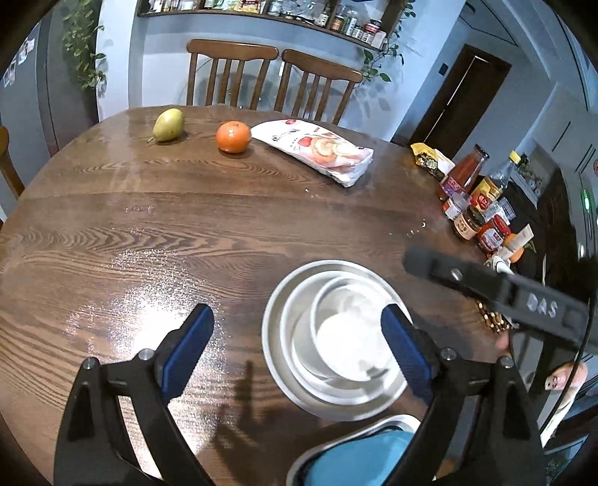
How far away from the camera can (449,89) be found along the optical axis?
2291mm

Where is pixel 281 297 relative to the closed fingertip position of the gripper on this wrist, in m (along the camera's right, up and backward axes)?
(-0.014, -0.006, -0.042)

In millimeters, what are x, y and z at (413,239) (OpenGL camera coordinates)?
(200, 8, -368)

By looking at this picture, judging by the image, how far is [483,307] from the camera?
0.314 meters

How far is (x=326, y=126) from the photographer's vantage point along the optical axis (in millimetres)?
546

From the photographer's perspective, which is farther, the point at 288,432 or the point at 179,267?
the point at 179,267

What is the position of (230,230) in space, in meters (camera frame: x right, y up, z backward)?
(-0.084, 0.017, -0.266)

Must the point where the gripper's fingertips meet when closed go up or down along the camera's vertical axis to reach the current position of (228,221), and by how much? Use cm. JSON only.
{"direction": "up", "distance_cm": 6.3}

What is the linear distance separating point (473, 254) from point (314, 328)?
18.99 inches

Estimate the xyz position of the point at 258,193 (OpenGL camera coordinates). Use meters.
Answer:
(-0.060, 0.072, -0.317)

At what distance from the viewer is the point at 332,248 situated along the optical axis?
0.977ft

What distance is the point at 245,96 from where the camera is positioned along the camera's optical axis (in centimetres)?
107.0

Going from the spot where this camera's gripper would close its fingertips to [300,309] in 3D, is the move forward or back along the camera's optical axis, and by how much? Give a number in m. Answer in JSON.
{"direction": "forward", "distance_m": 0.038}

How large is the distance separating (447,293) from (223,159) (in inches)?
16.95

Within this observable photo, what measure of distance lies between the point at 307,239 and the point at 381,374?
18.9 centimetres

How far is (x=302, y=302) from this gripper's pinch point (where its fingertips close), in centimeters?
4.3

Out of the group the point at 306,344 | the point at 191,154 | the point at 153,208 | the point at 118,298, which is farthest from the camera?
the point at 191,154

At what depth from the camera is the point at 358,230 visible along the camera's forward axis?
13.15 inches

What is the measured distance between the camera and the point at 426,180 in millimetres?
556

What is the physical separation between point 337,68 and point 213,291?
120.0 cm

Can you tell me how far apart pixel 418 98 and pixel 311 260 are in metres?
3.566

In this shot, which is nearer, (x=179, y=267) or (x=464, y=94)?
(x=179, y=267)

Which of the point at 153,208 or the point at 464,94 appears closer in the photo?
the point at 153,208

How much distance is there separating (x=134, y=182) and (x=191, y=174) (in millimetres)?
91

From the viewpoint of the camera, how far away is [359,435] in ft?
0.476

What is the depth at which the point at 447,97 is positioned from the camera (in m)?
2.394

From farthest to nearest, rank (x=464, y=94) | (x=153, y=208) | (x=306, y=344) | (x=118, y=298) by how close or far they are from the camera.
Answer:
1. (x=464, y=94)
2. (x=153, y=208)
3. (x=118, y=298)
4. (x=306, y=344)
